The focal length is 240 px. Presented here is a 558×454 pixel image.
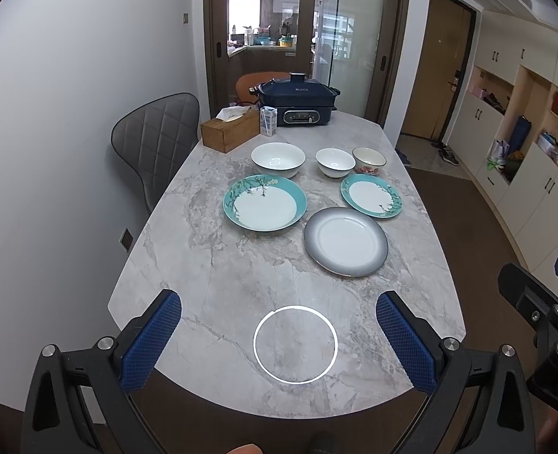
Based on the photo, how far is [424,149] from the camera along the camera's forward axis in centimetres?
273.8

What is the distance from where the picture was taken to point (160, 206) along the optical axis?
0.63m

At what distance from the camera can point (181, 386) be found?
32.8cm

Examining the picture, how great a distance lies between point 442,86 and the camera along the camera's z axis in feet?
7.76

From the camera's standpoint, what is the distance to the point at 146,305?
0.43m

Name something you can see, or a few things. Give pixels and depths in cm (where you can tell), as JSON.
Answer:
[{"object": "marble table", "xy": [216, 283], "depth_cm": 47.9}, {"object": "thin white ring", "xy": [295, 344]}]

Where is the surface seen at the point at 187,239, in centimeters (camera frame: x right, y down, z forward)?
(-22.2, 3.1, 55.2)

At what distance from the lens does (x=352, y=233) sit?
1.888ft

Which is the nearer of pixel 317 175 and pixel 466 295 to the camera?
pixel 317 175

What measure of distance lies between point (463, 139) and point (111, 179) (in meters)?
3.96

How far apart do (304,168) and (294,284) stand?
426mm

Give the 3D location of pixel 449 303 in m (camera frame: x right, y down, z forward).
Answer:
(0.413, 0.184, 0.446)

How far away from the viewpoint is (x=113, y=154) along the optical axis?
35.50 inches

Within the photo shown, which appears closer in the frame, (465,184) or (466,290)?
(466,290)

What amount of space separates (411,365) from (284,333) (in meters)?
0.37

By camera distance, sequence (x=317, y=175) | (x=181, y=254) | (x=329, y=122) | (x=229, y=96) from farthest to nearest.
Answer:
(x=229, y=96) > (x=329, y=122) > (x=317, y=175) > (x=181, y=254)

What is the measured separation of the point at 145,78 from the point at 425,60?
3.23 metres

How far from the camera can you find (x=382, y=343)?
396 millimetres
